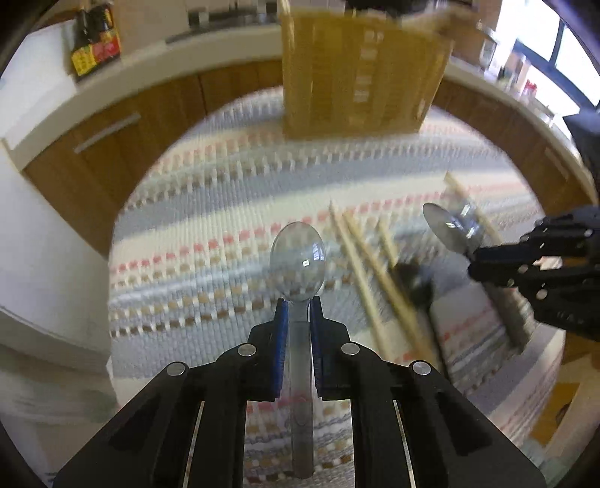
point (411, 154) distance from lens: 0.239 meters
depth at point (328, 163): 0.220 meters
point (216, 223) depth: 0.182 meters
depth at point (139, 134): 0.277 meters
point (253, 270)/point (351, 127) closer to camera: point (253, 270)
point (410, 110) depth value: 0.219 meters
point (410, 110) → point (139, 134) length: 0.405 meters
